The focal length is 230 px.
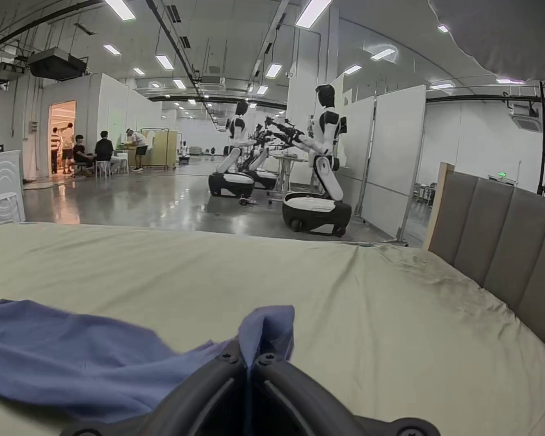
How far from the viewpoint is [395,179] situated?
251.1 centimetres

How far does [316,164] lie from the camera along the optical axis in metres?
2.39

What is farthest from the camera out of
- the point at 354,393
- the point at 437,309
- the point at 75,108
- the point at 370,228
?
the point at 75,108

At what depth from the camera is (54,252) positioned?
432mm

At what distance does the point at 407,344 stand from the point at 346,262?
0.33m

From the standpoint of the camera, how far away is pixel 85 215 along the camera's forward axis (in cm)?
230.4

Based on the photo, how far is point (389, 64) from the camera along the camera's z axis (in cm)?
655.9

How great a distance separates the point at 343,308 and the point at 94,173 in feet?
22.96

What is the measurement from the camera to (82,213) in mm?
2347

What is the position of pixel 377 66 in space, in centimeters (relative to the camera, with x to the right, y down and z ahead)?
(389.5, -554.9, 693.3)

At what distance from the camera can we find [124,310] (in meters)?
0.31

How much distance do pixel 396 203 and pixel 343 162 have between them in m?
1.20

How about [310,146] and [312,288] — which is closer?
[312,288]

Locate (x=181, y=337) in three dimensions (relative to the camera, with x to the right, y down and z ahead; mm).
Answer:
(-129, 170, 287)

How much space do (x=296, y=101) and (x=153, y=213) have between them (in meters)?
4.67

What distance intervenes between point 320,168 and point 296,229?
0.69 m

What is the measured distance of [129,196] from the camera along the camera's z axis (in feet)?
11.04

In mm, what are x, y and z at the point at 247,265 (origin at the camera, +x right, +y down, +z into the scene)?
(-58, 113, 544)

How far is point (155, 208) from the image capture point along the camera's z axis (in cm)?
283.1

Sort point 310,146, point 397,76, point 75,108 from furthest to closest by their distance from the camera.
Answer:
point 397,76 → point 75,108 → point 310,146

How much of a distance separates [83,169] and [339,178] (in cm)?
655.4

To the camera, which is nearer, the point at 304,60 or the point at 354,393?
the point at 354,393

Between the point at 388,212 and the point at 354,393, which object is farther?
the point at 388,212
